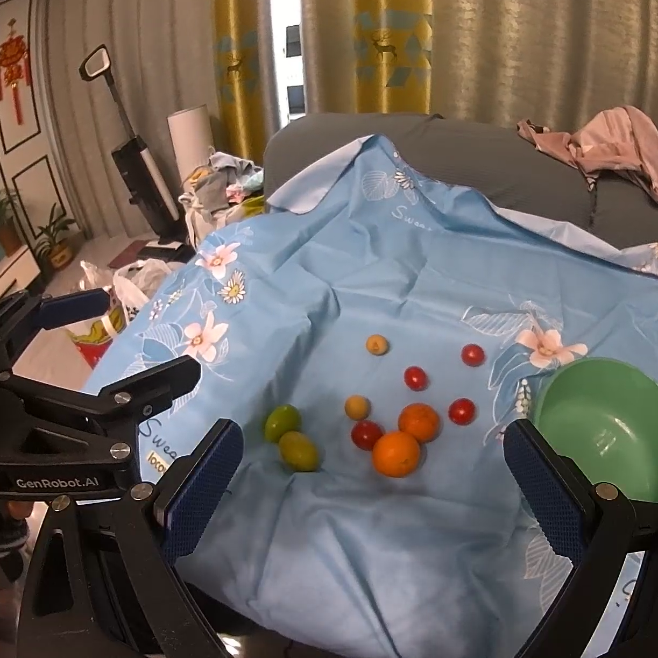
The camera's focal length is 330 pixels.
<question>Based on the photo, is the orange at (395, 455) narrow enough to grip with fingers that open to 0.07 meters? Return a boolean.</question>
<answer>True</answer>
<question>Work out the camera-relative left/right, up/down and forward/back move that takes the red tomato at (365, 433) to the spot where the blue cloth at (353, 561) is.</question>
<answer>0.009 meters left, 0.096 meters down, 0.085 meters back.</answer>
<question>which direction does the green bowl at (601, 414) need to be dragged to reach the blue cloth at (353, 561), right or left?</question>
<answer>Left.</answer>
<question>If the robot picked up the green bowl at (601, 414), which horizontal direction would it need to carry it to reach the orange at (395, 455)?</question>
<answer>Left.</answer>
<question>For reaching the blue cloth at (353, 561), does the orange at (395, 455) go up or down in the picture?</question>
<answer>Down.</answer>
